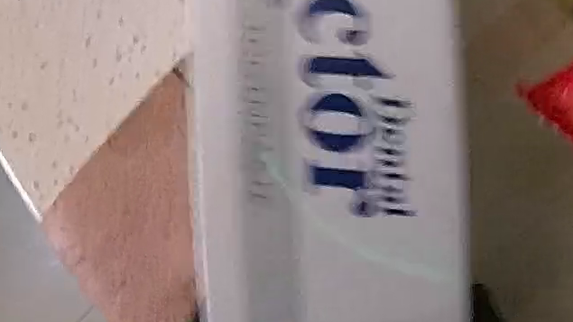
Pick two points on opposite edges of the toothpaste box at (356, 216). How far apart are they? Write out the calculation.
Real size ≈ 4.6 cm
Edges: (193, 221), (467, 213)
Size in pixels = √((467 − 193)² + (221 − 213)²) = 274 px
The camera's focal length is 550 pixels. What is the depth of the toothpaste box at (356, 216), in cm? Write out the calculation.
Depth = focal length × real size ÷ size in pixels = 550 × 4.6 ÷ 274 = 9.2 cm
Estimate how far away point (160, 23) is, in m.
0.14
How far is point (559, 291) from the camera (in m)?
0.12
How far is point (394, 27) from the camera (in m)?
0.09
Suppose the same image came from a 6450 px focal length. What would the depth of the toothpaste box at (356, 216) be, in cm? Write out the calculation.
Depth = focal length × real size ÷ size in pixels = 6450 × 4.6 ÷ 274 = 108.3 cm
